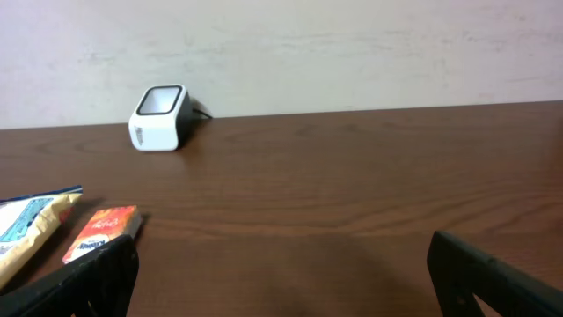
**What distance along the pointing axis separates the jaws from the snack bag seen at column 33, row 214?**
Approximately 19.1 cm

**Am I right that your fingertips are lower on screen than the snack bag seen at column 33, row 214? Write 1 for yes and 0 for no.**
1

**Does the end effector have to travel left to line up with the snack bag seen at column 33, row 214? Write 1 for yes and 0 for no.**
1

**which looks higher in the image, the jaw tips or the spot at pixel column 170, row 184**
The spot at pixel column 170, row 184

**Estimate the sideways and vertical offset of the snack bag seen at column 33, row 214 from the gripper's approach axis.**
Left: 27.9 cm, then down: 12.0 cm

